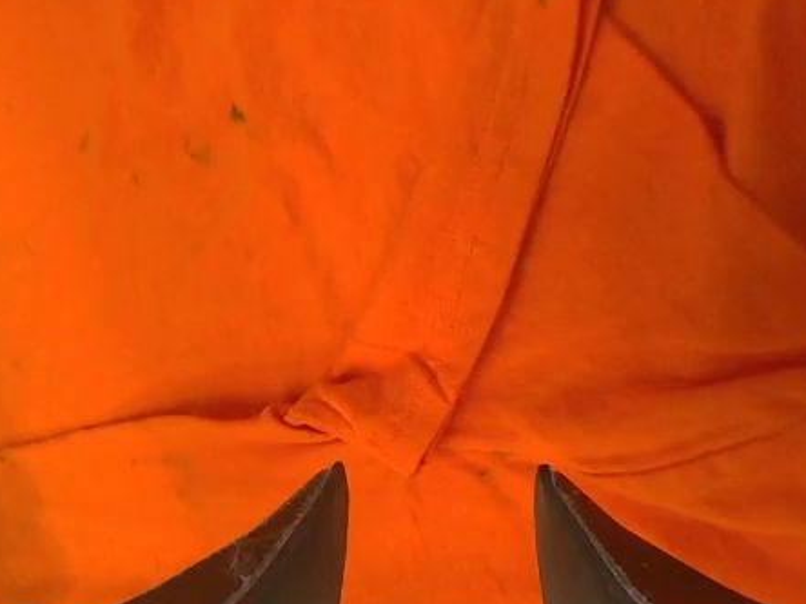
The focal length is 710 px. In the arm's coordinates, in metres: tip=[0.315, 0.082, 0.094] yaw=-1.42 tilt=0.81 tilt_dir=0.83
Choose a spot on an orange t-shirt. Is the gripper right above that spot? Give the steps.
Orange t-shirt: at (231, 224)
Where the gripper would land: (582, 401)
Offset right in the picture ≈ -0.148 m
Offset up in the picture ≈ 0.049 m
Picture right, in the arm's axes = (cos(yaw), sin(yaw)) = (cos(-1.42), sin(-1.42)) = (0.150, -0.989)
Picture up, in the arm's axes = (-sin(yaw), cos(yaw)) = (0.989, 0.150)
Move = offset right · picture right + offset up · picture up = -0.148 · (0.150, -0.989) + 0.049 · (0.989, 0.150) = (0.026, 0.154) m
Goal = tip + move = (0.315, 0.082) + (0.026, 0.154) = (0.341, 0.236) m
Distance to move = √(0.026² + 0.154²) = 0.156 m
Lined up (within 0.02 m)? 0.156 ≥ 0.02, so no
